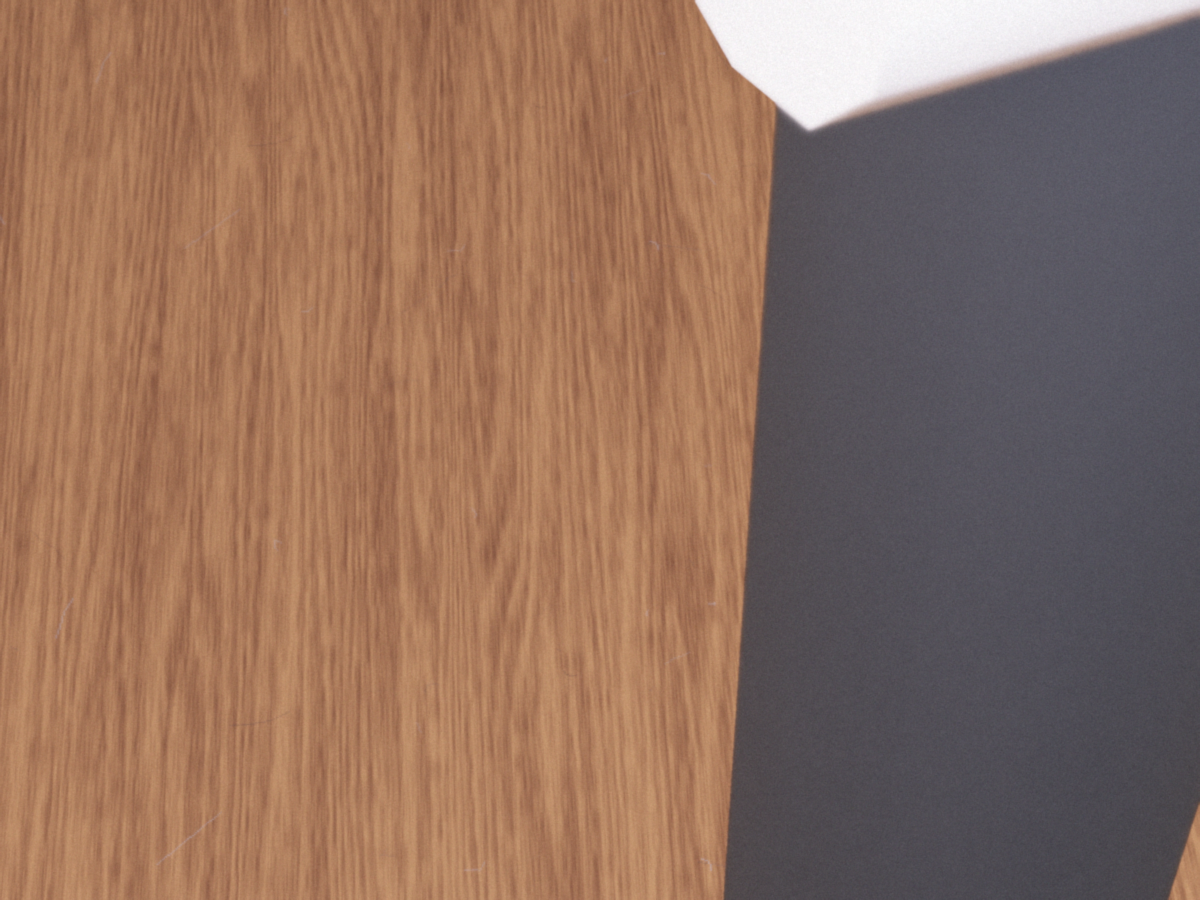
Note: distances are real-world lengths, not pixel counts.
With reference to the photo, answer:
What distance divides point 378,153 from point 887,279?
0.807 meters

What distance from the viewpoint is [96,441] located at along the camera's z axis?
1031mm

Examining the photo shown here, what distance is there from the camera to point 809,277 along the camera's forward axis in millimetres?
331

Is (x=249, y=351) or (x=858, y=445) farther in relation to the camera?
(x=249, y=351)

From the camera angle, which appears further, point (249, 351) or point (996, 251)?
point (249, 351)

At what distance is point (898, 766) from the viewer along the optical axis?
1.264 ft

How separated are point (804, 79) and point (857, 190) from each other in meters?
0.046

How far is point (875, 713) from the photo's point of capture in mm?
380

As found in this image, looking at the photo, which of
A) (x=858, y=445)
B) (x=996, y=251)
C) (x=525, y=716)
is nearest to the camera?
(x=996, y=251)

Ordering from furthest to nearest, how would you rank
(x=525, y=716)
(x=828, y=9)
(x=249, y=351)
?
1. (x=249, y=351)
2. (x=525, y=716)
3. (x=828, y=9)

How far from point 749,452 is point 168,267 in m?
0.216

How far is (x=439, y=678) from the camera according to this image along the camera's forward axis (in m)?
0.967

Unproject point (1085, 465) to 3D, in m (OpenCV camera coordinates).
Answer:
(0.051, 0.002, 0.326)

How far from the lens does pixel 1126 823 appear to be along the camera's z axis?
0.399 meters

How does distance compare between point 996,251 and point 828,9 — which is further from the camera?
point 996,251

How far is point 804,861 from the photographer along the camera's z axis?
42.2 cm

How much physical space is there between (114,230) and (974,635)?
0.770m

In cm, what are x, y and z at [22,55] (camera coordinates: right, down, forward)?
(-21.2, -14.5, 114.8)

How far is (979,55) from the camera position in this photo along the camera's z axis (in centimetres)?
24.8

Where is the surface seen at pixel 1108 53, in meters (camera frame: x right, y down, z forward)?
(0.045, -0.035, 0.276)

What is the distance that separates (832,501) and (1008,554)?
0.072 ft

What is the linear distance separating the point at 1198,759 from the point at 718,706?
56.0cm

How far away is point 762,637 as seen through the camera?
0.398m
